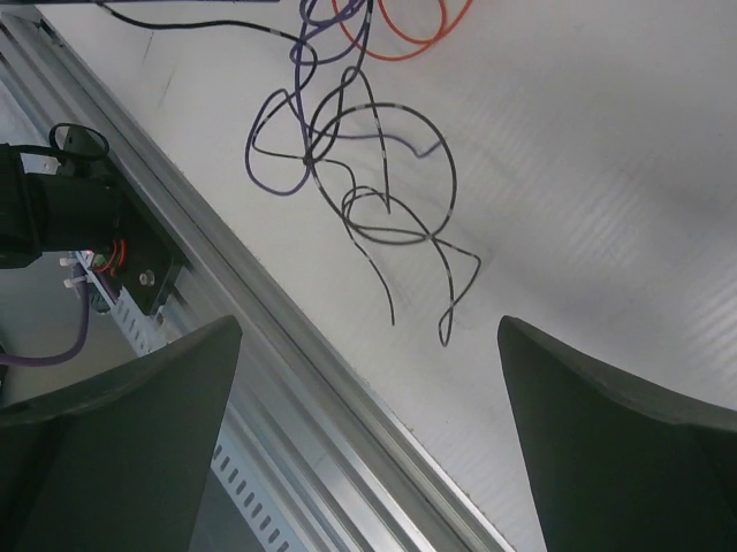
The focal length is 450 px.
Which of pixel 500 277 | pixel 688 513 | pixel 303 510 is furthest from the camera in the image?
pixel 303 510

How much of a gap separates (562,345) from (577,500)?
0.125 ft

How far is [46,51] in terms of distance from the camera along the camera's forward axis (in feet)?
1.501

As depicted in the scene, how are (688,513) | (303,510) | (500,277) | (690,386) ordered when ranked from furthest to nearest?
(303,510)
(500,277)
(690,386)
(688,513)

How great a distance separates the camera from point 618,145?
19.4 cm

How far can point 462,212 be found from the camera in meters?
0.233

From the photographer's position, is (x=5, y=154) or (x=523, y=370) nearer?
(x=523, y=370)

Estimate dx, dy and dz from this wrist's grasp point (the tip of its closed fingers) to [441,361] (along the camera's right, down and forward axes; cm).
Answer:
(4.0, 2.7, 9.4)

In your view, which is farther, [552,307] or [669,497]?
[552,307]

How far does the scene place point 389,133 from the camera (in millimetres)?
251

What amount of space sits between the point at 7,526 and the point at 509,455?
0.699ft

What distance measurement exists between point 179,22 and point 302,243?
0.198 m

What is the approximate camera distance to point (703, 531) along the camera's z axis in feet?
0.207

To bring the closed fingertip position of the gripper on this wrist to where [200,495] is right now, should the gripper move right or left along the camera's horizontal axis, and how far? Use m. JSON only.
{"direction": "left", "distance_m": 0.045}

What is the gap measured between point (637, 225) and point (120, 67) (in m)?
0.404

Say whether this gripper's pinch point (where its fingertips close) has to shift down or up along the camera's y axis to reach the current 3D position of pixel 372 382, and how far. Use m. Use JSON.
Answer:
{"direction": "down", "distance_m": 0.044}

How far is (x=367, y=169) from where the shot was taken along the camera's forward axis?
0.851ft

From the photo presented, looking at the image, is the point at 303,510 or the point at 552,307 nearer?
the point at 552,307

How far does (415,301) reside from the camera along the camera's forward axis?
0.250 m

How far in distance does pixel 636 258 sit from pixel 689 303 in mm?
27

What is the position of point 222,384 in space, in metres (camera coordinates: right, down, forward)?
(-0.045, 0.032, 0.136)

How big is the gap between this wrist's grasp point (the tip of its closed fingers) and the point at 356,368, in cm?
13.1

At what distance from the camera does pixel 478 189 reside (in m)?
0.228

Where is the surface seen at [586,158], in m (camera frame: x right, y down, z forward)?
(0.097, -0.055, 0.201)

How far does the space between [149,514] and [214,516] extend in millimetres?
314

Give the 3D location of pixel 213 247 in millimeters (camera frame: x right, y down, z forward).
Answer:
(-119, -24, 338)

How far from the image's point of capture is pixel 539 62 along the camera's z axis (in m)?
0.210
